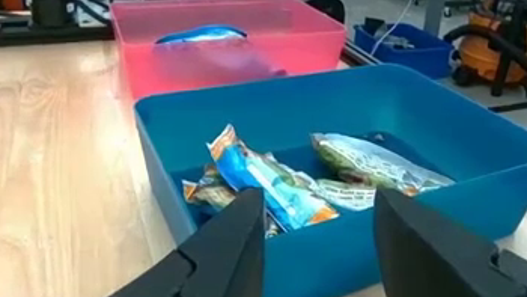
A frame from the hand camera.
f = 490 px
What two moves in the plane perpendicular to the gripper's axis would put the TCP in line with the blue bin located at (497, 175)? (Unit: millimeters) right by 120 / down by 73
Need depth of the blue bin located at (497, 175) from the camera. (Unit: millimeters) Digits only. 283
